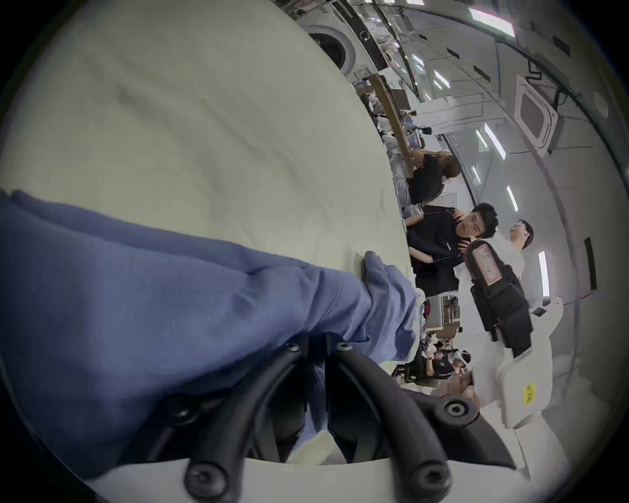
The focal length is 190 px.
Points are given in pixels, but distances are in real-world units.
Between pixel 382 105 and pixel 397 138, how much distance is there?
0.37 m

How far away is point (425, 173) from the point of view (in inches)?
52.25

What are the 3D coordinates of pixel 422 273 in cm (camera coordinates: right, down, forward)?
(74.4, 14.6, 115.5)

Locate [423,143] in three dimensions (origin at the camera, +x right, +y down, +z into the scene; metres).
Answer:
(1.317, -1.314, 1.769)

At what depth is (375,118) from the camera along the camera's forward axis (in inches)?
155.90

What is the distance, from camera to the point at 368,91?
3.177ft

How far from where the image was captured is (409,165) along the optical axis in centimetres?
153.2

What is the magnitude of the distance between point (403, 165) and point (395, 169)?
12.3 centimetres

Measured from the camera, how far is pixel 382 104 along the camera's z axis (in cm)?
103.4

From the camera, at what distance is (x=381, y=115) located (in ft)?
13.21

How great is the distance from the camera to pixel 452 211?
3.529 feet

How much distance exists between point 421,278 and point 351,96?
115.7 centimetres

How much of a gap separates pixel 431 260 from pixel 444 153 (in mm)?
990

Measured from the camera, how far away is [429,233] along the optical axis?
3.671 ft

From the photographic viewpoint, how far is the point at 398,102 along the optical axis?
127.0 cm

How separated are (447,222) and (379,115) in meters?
4.68

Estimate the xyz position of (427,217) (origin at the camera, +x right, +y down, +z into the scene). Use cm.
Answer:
(79.5, -24.2, 115.3)
